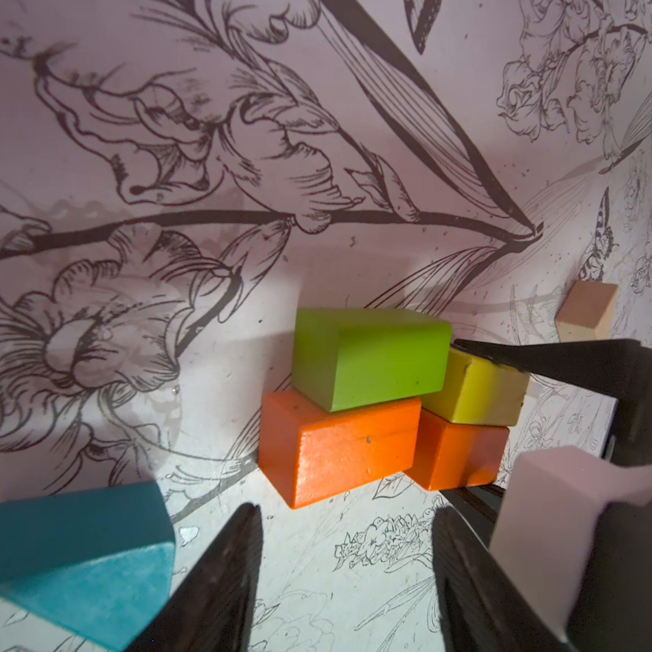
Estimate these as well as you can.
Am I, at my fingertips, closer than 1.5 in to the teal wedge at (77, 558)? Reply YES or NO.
NO.

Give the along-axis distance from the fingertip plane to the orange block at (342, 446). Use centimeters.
3.7 cm from the fingertips.

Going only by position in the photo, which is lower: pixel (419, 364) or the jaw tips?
In the photo, the jaw tips appear lower than pixel (419, 364).

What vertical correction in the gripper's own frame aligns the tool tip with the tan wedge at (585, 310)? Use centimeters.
You'd move 3.0 cm down.

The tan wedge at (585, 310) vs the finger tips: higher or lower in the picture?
The tan wedge at (585, 310) is higher in the picture.

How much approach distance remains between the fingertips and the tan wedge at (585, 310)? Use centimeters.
Estimated 18.5 cm.

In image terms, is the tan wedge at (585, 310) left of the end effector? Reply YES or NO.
NO.

